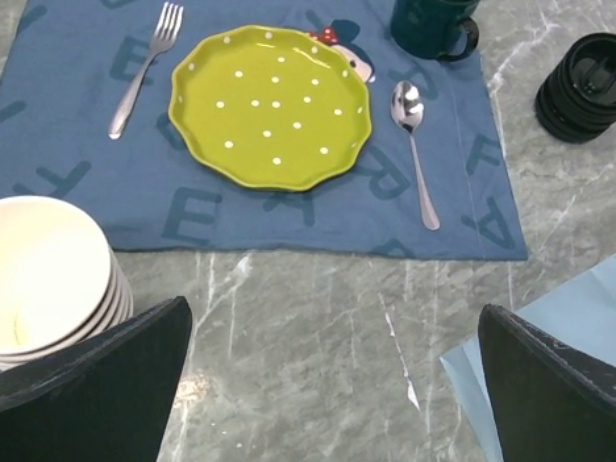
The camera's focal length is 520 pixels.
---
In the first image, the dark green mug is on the right.
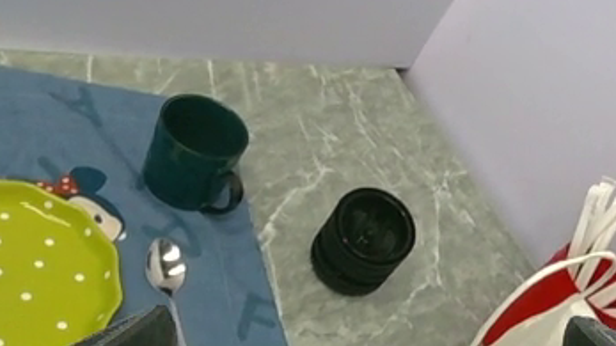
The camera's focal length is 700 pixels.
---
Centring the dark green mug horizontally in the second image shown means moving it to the right.
